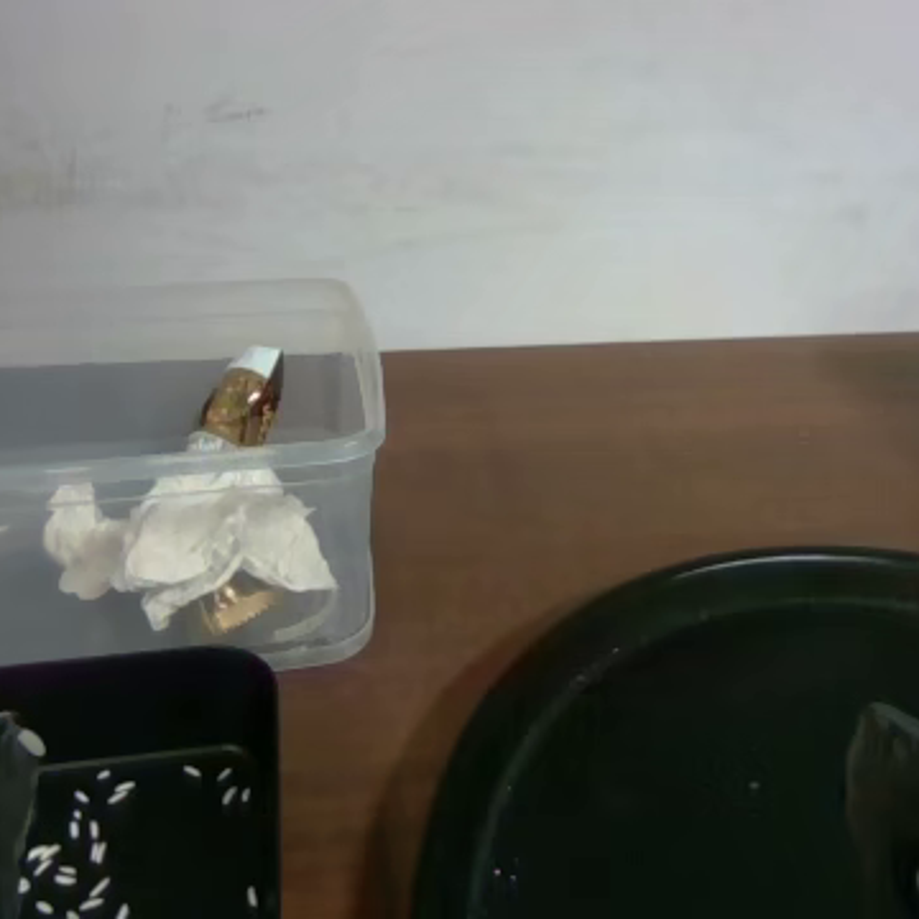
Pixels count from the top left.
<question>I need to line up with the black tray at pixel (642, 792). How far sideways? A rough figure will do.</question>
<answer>right by 7 centimetres</answer>
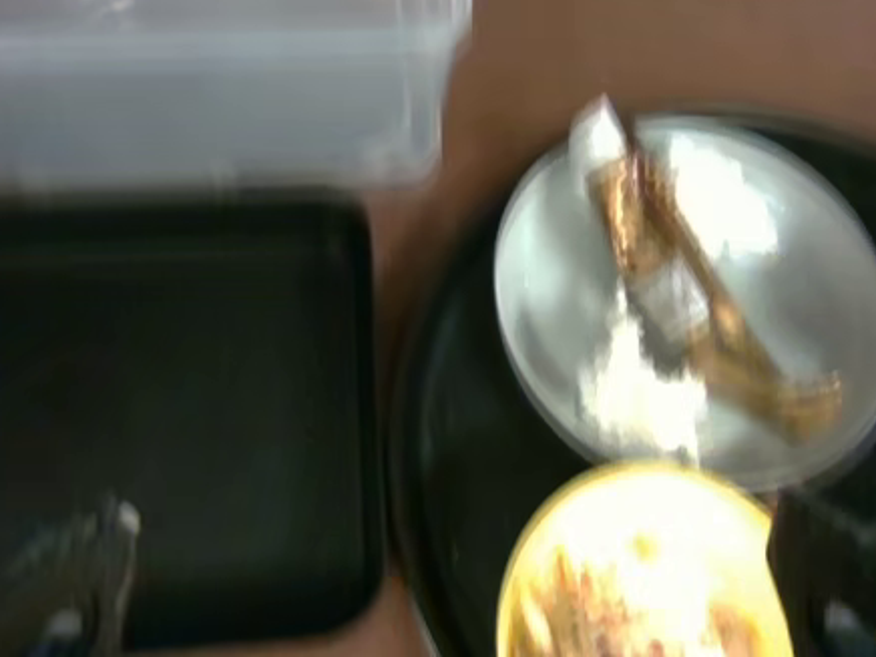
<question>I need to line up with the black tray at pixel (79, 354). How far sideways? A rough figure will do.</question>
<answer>left by 17 centimetres</answer>
